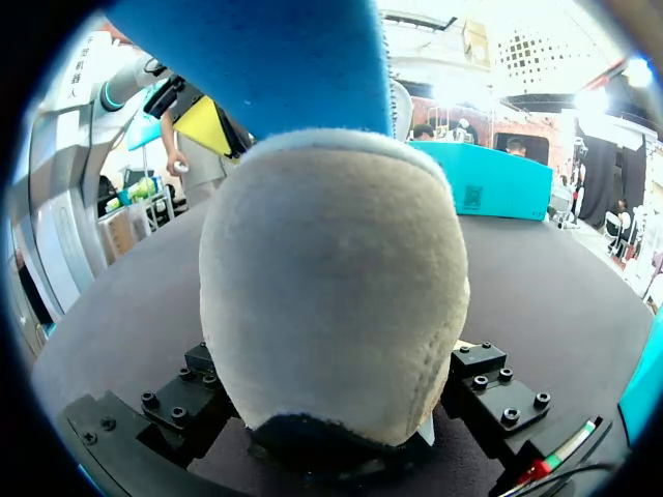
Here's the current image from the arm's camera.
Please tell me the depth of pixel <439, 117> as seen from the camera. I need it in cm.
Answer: 470.2 centimetres
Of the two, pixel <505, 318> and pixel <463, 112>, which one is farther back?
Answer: pixel <463, 112>
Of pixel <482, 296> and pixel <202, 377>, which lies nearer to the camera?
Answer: pixel <202, 377>
